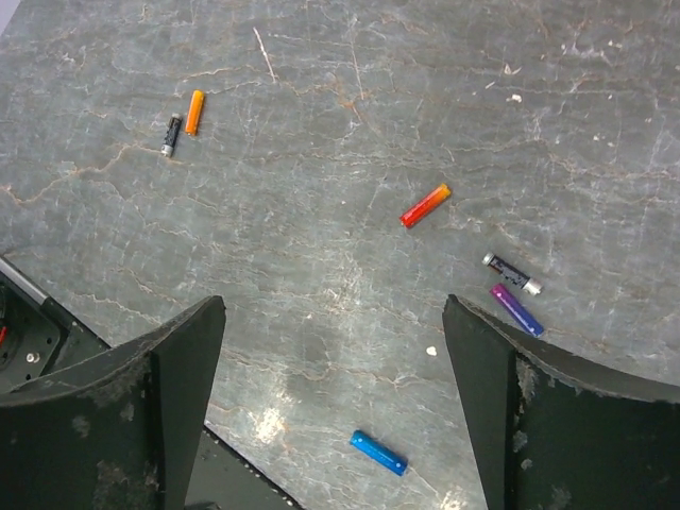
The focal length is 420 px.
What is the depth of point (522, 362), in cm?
8.9
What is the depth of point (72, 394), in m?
0.07
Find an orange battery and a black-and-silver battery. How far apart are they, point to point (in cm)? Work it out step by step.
Orange battery: at (421, 209), depth ≈ 31.3 cm
Black-and-silver battery: at (508, 271), depth ≈ 28.8 cm
Gap across the image ≈ 7.2 cm
Depth gap = 31.3 − 28.8 = 2.5 cm
Straight-line distance = √(gap across the image² + depth gap²) = √(7.2² + 2.5²) = 7.6 cm
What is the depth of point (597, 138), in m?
0.29
